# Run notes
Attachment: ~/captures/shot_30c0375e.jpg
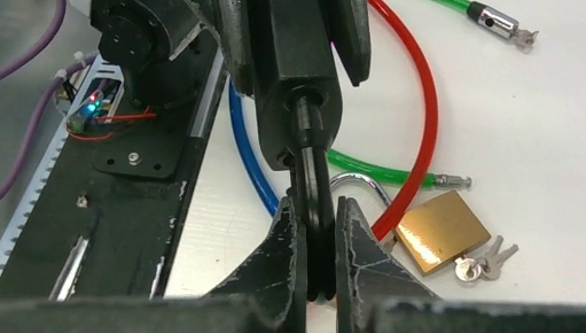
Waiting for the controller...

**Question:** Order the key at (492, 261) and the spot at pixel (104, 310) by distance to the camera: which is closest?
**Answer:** spot at pixel (104, 310)

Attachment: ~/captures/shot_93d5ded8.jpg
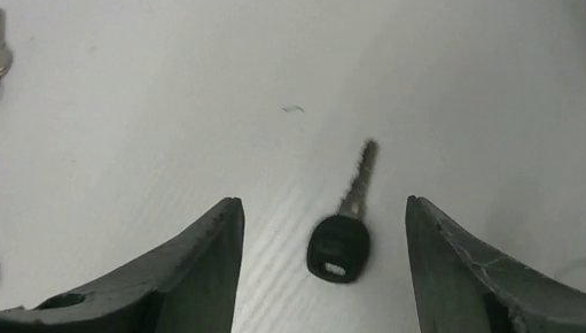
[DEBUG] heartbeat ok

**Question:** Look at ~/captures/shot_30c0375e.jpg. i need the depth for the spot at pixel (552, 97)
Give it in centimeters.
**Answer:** 48.7

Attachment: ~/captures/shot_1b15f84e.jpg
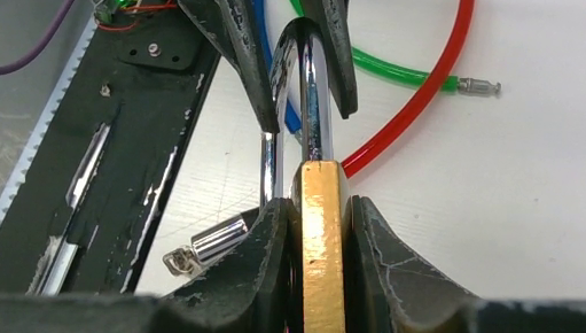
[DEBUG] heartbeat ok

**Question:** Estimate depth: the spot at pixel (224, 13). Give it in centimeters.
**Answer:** 14.1

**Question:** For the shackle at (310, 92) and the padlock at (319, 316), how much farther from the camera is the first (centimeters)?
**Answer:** 3.3

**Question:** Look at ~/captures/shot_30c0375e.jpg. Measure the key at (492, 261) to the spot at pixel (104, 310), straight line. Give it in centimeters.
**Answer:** 39.8

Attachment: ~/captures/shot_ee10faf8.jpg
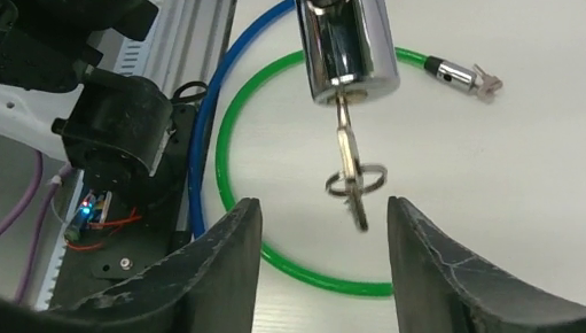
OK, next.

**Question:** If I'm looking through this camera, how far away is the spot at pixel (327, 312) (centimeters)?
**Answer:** 44.5

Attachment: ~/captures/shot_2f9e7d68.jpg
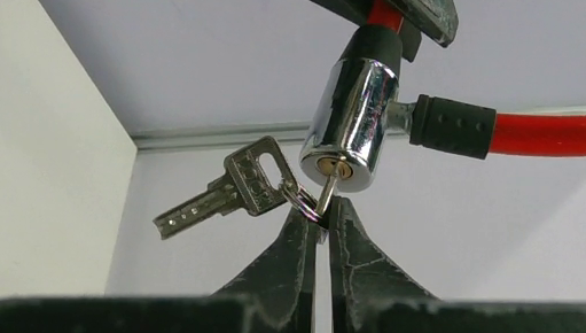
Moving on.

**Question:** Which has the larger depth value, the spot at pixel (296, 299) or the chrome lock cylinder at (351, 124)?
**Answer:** chrome lock cylinder at (351, 124)

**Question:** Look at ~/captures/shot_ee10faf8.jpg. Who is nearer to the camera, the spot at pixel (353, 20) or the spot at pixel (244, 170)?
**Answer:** spot at pixel (353, 20)

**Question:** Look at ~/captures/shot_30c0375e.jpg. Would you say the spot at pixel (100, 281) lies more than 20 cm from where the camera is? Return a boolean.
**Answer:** true

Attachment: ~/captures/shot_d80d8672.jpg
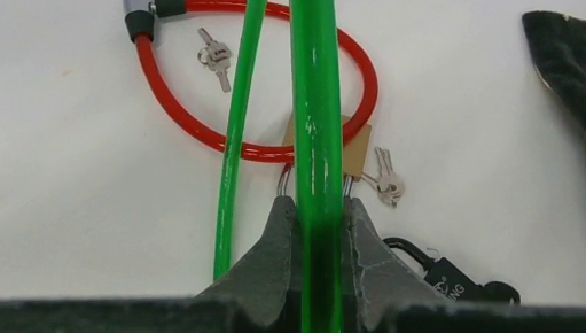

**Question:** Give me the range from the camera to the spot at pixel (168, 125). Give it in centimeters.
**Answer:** 41.0

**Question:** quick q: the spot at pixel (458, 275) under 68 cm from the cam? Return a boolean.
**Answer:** true

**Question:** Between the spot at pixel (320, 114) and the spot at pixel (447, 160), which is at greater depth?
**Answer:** spot at pixel (447, 160)

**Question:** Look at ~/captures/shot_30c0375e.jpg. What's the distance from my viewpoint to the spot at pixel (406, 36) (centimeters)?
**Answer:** 51.8

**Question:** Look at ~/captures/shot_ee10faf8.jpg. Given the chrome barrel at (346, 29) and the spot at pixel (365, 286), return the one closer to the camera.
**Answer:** chrome barrel at (346, 29)

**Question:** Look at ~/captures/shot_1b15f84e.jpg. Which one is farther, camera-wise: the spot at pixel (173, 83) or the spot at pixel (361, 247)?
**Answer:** spot at pixel (173, 83)

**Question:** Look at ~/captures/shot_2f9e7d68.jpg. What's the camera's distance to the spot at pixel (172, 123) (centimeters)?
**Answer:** 87.9

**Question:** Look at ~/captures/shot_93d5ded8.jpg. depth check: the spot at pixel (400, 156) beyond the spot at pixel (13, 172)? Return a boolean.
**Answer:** false

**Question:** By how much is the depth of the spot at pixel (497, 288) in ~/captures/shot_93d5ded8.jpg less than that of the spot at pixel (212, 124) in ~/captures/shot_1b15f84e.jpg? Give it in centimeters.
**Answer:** 32.9

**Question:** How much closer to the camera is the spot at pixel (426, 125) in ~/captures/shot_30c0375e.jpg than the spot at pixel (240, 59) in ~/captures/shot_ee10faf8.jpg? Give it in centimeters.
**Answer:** 15.7

